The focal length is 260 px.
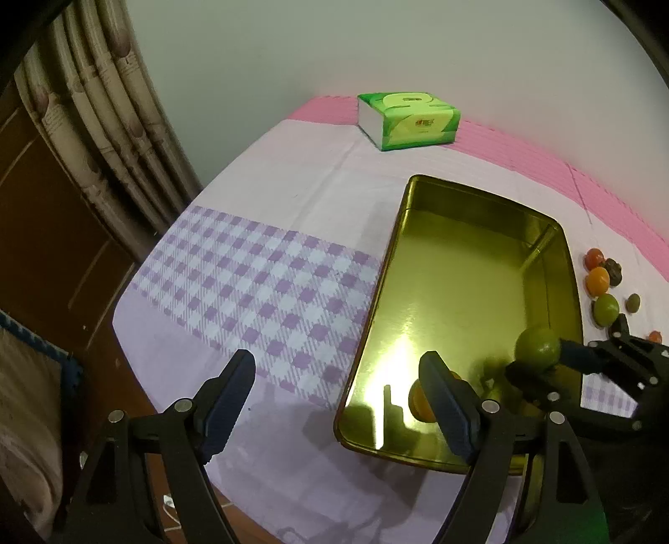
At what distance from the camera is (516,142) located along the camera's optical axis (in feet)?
1.194

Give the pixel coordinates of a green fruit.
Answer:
(538, 347)

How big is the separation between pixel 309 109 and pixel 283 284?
16.26 inches

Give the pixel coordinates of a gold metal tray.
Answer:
(401, 234)

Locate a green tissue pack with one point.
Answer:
(407, 121)

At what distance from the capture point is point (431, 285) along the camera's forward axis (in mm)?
224

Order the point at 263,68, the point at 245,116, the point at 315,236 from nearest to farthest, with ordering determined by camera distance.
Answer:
the point at 315,236, the point at 263,68, the point at 245,116

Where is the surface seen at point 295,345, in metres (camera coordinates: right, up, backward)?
(-0.033, -0.052, -0.207)

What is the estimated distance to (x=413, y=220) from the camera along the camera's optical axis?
0.862ft

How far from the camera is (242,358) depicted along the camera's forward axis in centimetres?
10.0

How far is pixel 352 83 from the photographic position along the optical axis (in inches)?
17.26

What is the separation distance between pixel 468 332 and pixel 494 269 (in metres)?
0.078

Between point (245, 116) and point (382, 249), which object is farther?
point (245, 116)

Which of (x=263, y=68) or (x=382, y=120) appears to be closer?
(x=382, y=120)

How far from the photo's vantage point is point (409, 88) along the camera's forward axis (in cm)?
40.1

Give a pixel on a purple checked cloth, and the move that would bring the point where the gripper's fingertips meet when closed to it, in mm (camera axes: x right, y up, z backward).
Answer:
(259,293), offset (-70, 25, -104)

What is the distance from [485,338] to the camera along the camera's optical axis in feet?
0.638

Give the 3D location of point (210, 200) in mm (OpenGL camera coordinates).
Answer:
(-173, 113, -313)

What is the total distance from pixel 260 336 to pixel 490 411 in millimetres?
187

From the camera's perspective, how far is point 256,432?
172 millimetres

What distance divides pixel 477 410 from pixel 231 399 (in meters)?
0.087
